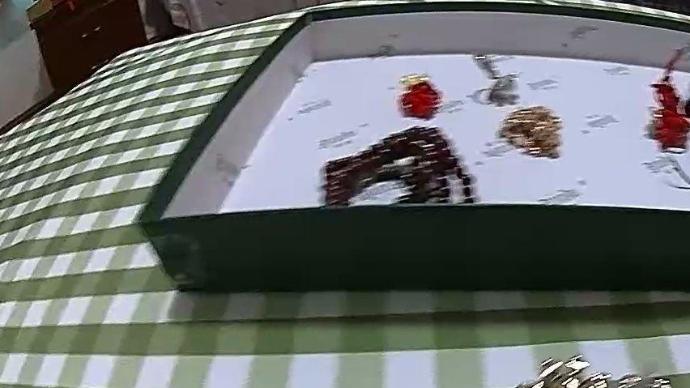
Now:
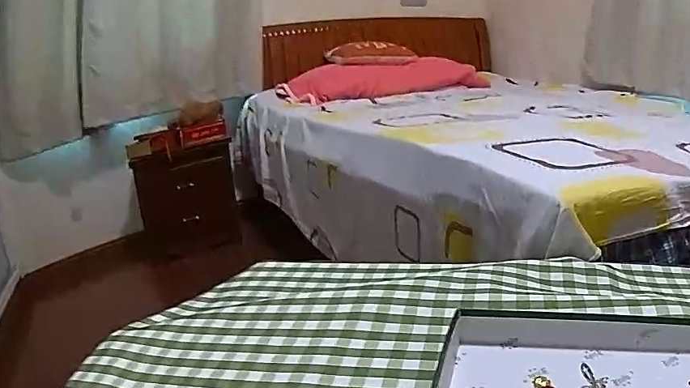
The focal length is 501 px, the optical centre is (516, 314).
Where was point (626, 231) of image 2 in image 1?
out of view
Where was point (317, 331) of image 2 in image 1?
[144, 90]
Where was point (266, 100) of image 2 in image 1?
out of view
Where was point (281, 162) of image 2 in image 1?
out of view
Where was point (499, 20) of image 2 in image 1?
out of view
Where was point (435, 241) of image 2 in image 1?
hidden
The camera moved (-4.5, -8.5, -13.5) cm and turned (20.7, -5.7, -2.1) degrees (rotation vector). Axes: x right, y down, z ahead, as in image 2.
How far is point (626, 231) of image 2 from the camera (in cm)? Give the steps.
Match in image 1: out of view, so can't triangulate
Estimated depth ~ 73.5 cm
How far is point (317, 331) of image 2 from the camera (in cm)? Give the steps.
Match in image 1: (144, 90)
Lens distortion: too large to triangulate
Estimated depth ~ 47.1 cm
